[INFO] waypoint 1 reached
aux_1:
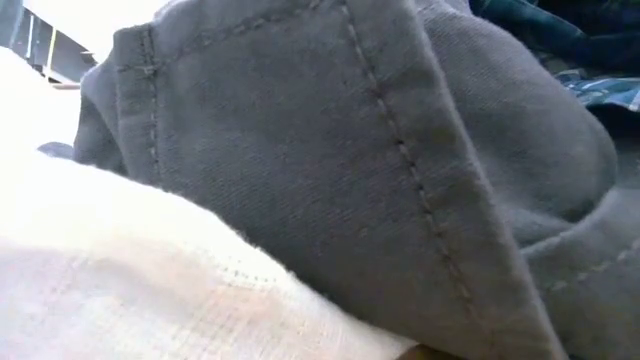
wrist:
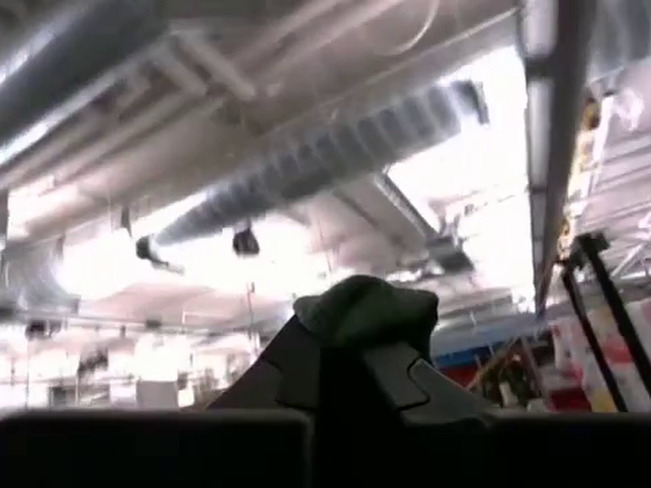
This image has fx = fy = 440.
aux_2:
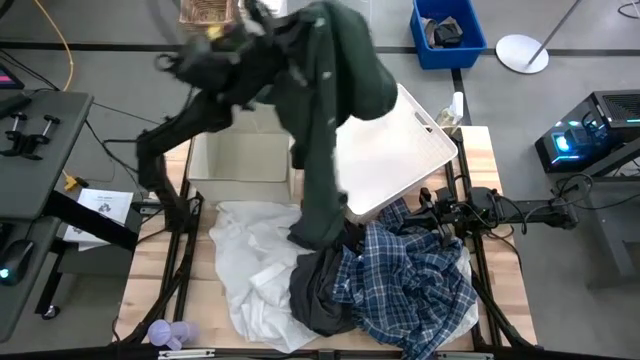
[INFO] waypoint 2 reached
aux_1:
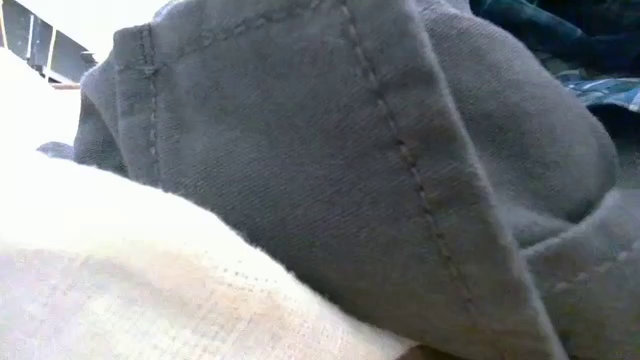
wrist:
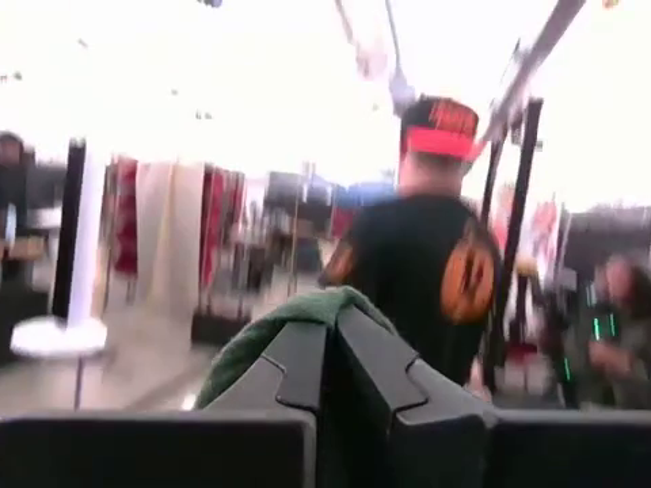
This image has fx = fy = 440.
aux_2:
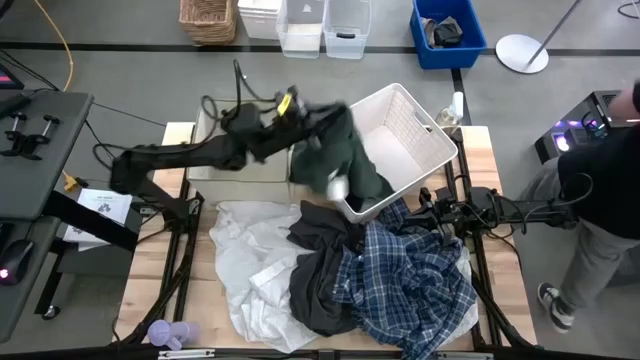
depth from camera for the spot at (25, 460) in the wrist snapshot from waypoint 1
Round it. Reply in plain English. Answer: Estimated at 0.03 metres.
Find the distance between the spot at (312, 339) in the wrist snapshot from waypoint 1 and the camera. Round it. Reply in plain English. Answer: Approximately 0.08 metres.
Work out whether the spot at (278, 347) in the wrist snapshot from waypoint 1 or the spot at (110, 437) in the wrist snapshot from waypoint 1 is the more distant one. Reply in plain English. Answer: The spot at (278, 347) in the wrist snapshot from waypoint 1 is deeper.
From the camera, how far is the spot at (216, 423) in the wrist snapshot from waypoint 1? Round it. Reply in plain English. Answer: The spot at (216, 423) in the wrist snapshot from waypoint 1 sits about 0.03 metres away.
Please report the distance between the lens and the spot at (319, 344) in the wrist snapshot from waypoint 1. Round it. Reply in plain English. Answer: I'd say 0.08 metres.
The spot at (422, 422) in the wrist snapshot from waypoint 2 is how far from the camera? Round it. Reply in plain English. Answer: About 0.05 metres from the camera.
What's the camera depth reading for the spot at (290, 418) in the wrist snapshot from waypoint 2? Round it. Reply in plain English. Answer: About 0.03 metres from the camera.
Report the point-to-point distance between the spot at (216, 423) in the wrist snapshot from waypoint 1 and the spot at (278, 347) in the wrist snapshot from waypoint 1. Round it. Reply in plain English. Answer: It's about 0.04 metres.
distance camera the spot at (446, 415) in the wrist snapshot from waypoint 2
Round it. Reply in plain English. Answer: Somewhere near 0.06 metres.
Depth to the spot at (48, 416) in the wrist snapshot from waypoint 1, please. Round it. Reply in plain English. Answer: The depth is 0.03 metres.
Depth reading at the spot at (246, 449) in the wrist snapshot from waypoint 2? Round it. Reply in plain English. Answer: Roughly 0.03 metres.
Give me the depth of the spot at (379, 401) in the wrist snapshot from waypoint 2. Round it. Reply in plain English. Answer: Approximately 0.07 metres.
